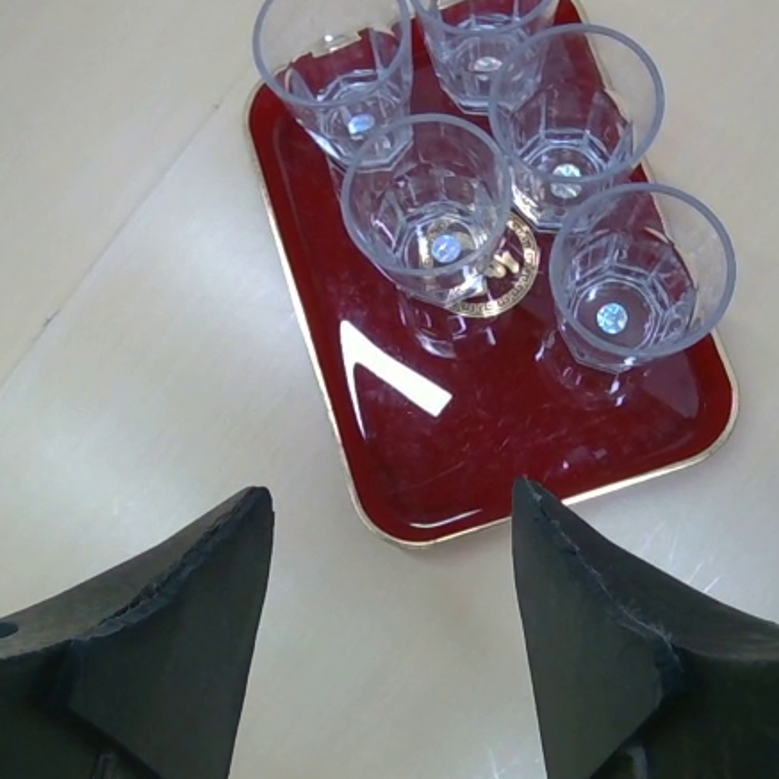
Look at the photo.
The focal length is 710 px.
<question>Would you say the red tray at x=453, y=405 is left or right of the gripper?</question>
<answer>right</answer>
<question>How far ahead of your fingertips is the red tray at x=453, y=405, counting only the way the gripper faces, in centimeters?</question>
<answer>12.4 centimeters</answer>
